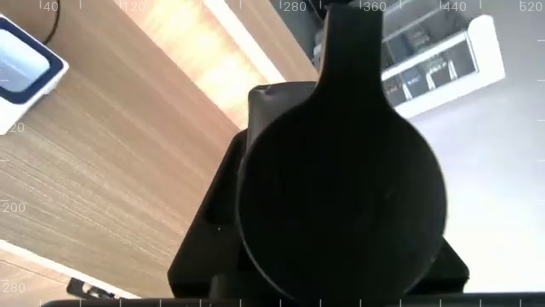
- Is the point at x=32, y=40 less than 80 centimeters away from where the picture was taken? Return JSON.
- {"estimate": true}
